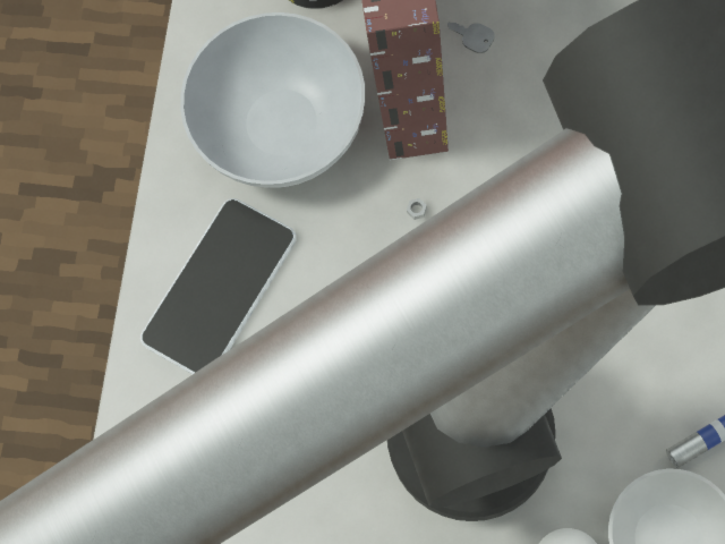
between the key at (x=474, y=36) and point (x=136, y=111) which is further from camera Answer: That's point (x=136, y=111).
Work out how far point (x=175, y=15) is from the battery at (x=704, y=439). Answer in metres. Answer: They're about 0.63 m apart.
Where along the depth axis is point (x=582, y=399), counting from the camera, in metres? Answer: Estimated at 1.22 m.
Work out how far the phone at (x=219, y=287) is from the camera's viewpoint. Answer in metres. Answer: Its depth is about 1.26 m.
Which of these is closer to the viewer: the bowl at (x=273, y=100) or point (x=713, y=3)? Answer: I'd say point (x=713, y=3).
